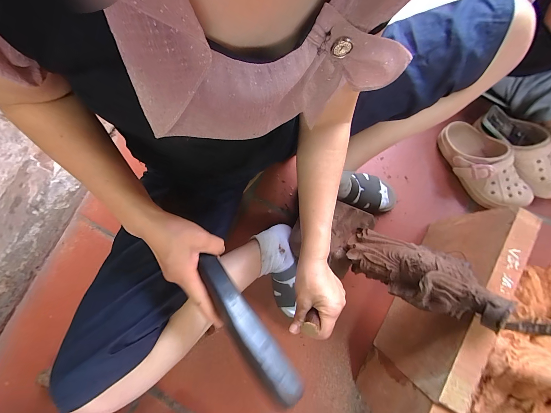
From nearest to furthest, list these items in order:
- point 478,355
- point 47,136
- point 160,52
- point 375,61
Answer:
1. point 160,52
2. point 375,61
3. point 47,136
4. point 478,355

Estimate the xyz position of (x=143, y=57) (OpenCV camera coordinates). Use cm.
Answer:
(-7.1, -8.0, 13.3)

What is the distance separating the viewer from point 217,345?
60.1cm

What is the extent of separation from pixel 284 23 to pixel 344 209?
364 mm

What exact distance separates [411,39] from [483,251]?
13.53 inches

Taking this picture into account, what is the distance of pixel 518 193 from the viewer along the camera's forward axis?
55.7 centimetres

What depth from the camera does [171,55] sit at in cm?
14.0

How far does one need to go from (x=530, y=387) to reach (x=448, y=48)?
521 millimetres

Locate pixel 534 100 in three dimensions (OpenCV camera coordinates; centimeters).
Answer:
(60.5, -24.9, 57.5)

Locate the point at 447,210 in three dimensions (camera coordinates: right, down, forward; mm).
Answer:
(416, 11, 596)

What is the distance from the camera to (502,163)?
1.829 ft

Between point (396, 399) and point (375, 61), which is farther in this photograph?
point (396, 399)

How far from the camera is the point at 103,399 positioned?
29.9cm

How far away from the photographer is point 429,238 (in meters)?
0.56

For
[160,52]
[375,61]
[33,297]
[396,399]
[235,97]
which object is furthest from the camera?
[33,297]

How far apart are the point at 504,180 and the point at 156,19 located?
0.74 m

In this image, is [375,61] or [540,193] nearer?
[375,61]

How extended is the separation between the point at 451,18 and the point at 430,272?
0.35 meters

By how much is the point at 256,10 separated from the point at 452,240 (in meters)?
0.53

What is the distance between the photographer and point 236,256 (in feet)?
1.62

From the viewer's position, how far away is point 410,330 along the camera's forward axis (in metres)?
0.47

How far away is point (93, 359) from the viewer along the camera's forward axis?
28.6cm

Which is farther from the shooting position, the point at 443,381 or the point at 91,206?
the point at 91,206
